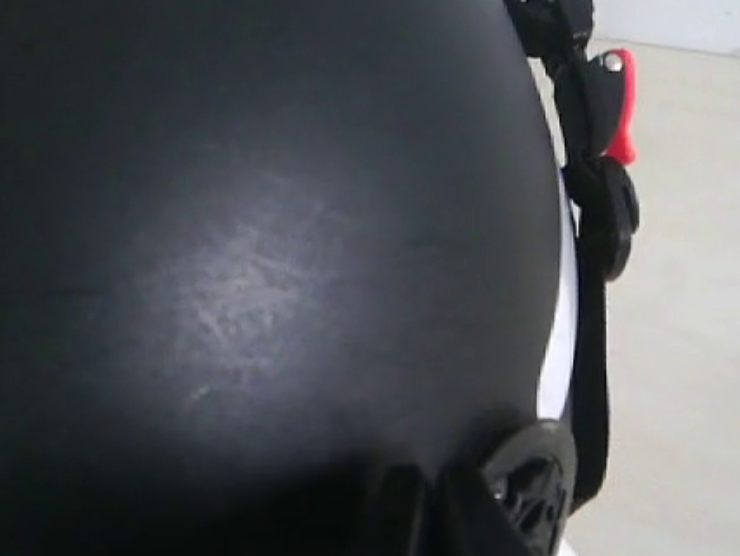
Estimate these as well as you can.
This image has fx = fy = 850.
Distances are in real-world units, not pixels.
Can you estimate how far point 89,66 is from point 115,238? Around 1.9 cm.
What depth does the camera see point 289,280 at? Around 10.7 cm.
How much distance separates the camera from point 405,476? Around 10.9 cm.
Give me the range from the camera to point 372,463. Around 11.4 cm.
What's the depth of point 115,238 in this frame? Around 9.5 cm.
